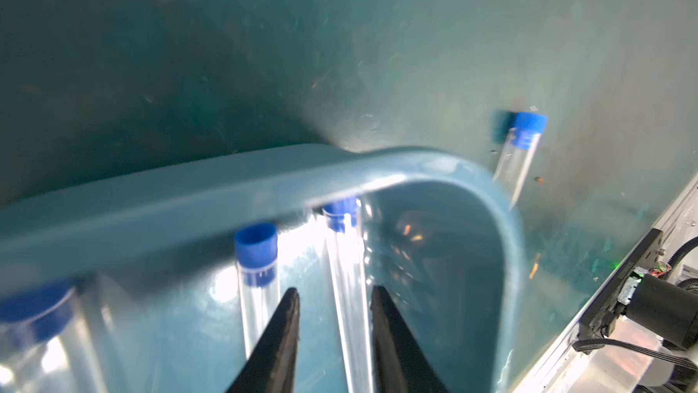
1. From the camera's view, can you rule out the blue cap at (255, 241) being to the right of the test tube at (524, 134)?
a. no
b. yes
b
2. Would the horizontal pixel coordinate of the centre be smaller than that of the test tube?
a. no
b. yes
b
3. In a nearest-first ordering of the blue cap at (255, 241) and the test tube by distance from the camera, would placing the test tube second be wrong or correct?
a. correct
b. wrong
a
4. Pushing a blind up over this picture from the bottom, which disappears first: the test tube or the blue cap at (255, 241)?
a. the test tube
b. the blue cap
b
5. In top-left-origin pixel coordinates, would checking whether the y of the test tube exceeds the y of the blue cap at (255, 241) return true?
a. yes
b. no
b
